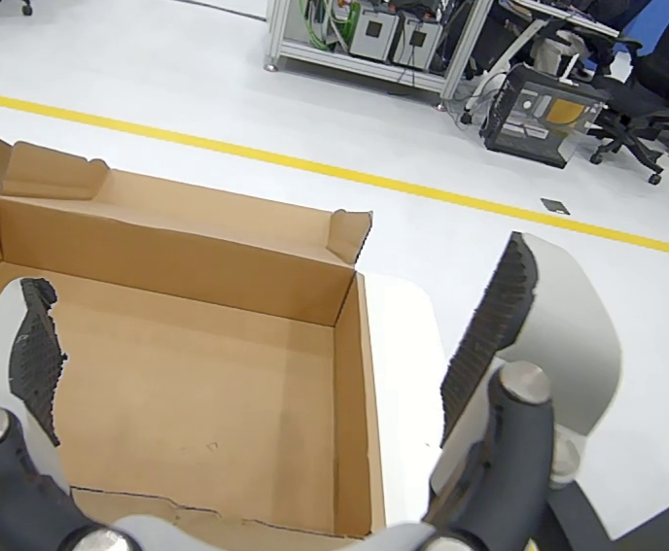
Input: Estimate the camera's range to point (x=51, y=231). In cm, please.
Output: 37.0 cm.
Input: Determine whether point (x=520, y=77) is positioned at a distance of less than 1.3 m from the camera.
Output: No.
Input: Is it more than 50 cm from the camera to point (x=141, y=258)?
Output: No.
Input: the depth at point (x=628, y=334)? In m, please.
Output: 1.717 m.
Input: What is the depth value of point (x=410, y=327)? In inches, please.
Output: 18.1 in.
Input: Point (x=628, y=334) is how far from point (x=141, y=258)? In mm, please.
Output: 1799 mm.
